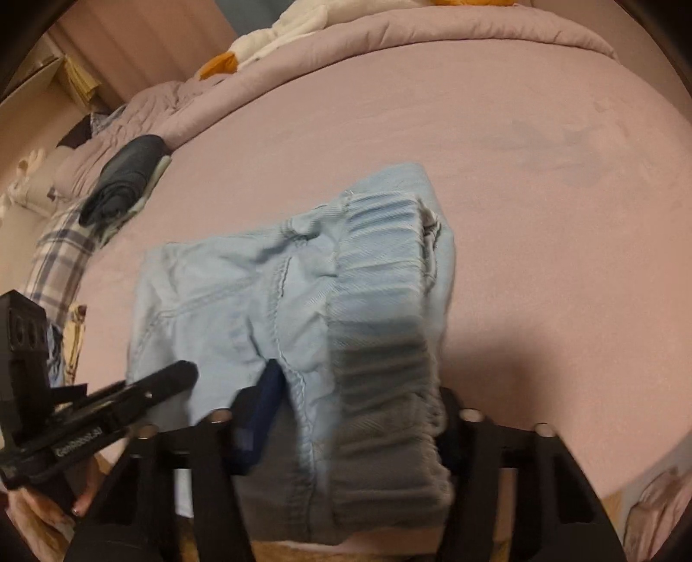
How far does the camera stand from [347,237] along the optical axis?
11.7 centimetres

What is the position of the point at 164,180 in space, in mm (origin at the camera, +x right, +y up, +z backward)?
(-377, 243, -424)

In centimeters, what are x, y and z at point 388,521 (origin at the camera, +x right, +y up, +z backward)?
(1.3, -7.0, -6.1)

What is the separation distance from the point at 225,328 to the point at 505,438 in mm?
142

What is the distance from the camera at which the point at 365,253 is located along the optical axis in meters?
0.109

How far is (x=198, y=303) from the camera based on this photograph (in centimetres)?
15.2

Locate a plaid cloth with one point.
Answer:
(60, 255)

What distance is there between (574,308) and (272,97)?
54.6cm

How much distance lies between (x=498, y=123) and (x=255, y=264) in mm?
227

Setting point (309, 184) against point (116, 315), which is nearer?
point (309, 184)

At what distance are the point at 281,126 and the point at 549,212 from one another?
0.323 meters

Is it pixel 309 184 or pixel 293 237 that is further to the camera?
pixel 309 184

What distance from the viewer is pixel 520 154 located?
0.145m

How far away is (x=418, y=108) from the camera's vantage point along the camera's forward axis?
21.0 cm

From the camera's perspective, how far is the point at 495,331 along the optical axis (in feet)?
0.356

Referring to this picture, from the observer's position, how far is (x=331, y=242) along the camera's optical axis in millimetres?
135

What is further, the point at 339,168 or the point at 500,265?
the point at 339,168

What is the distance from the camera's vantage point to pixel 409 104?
0.218 meters
